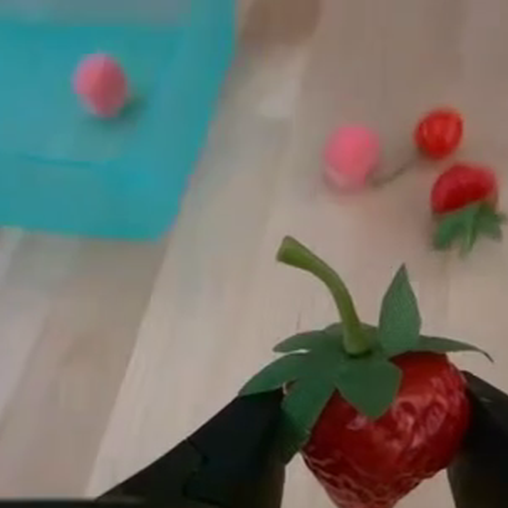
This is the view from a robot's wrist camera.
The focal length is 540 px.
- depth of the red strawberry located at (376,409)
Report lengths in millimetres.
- Estimated at 84 millimetres.
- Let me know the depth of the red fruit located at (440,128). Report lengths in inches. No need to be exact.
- Around 11 inches.
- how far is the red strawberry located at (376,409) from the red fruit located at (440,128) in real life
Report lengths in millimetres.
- About 227 millimetres.
